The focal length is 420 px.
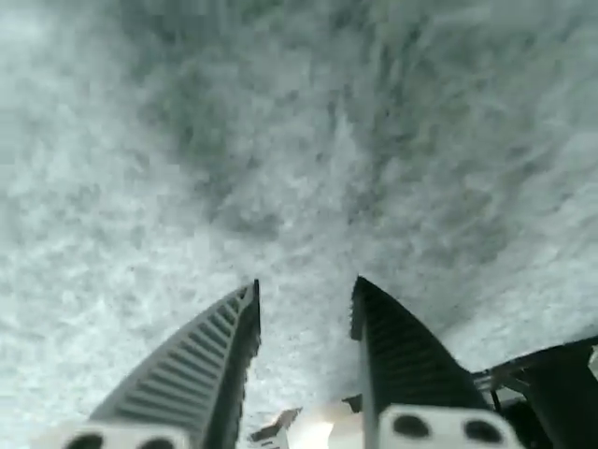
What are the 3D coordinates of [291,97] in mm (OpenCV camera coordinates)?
(-1, -30, 99)

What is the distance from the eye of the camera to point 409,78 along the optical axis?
10.1 cm

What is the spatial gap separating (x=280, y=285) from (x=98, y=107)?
3.30 inches

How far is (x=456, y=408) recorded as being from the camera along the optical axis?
0.079 meters

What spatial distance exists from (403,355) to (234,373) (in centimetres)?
3.8

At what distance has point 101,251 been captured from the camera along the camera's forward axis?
123 millimetres

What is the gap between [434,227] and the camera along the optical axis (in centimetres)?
14.3

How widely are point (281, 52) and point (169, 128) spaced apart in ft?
0.103

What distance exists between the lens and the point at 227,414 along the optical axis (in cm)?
8.7

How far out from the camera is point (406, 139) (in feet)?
0.373

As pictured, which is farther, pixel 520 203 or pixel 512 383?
pixel 512 383

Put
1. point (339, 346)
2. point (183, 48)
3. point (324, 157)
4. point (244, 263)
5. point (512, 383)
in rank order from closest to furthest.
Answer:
point (183, 48)
point (324, 157)
point (244, 263)
point (339, 346)
point (512, 383)

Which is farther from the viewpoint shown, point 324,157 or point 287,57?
point 324,157

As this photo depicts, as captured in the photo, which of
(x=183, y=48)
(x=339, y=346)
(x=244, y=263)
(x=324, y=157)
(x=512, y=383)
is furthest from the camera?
(x=512, y=383)

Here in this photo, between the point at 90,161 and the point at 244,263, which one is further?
the point at 244,263

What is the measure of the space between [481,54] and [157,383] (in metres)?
0.103

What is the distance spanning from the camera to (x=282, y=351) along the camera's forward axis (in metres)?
0.185

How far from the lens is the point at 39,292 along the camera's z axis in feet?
0.430

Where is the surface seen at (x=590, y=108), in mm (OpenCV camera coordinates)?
(82, -32, 117)

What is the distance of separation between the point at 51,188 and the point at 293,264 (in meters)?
0.074

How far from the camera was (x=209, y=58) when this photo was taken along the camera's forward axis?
0.089 meters

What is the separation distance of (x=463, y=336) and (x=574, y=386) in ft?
0.349

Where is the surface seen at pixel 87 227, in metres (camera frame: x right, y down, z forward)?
(-0.057, 0.001, 0.116)
